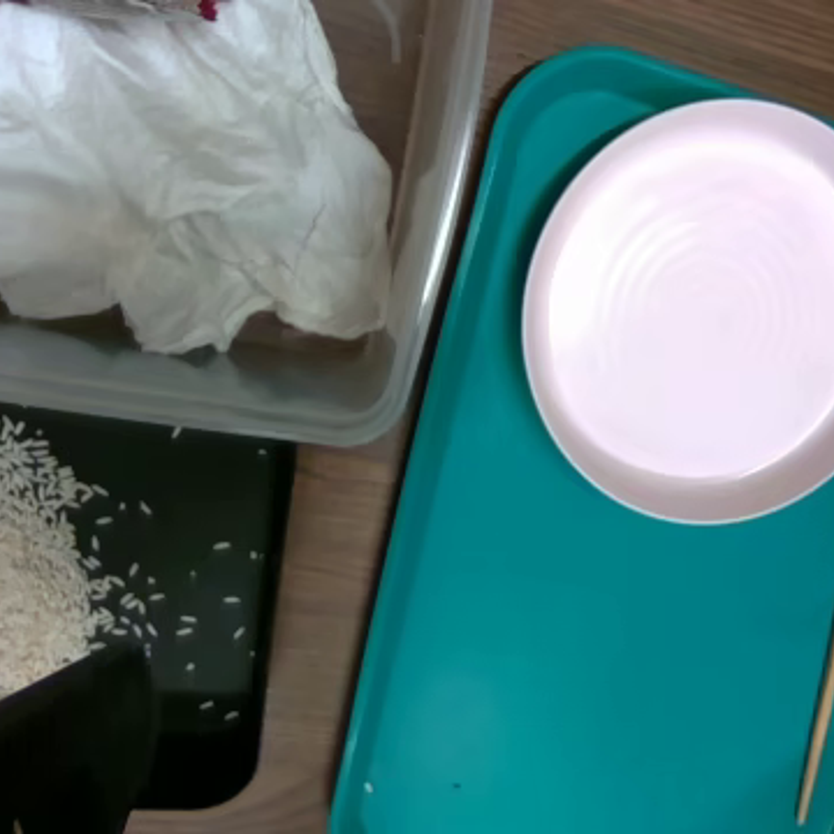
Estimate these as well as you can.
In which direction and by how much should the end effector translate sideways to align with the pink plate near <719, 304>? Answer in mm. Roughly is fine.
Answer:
92 to the right
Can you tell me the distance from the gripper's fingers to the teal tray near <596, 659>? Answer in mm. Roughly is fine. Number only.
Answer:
299
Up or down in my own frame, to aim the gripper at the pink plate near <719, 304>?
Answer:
down
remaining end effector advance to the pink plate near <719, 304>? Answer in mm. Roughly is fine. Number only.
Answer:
263
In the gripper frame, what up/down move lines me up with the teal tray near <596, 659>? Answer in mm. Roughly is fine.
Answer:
203 down
